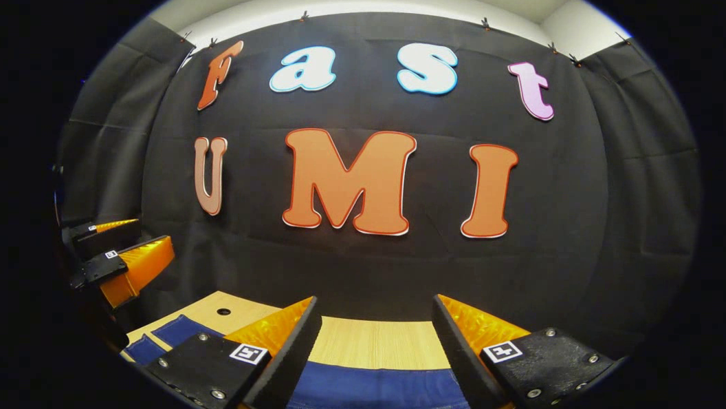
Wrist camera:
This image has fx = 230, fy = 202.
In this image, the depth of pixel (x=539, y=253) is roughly 59.1 centimetres.
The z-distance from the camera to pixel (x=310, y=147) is 58.6 centimetres.
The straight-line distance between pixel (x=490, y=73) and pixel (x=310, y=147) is 68.2 centimetres.
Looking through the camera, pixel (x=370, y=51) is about 56.2 centimetres away.
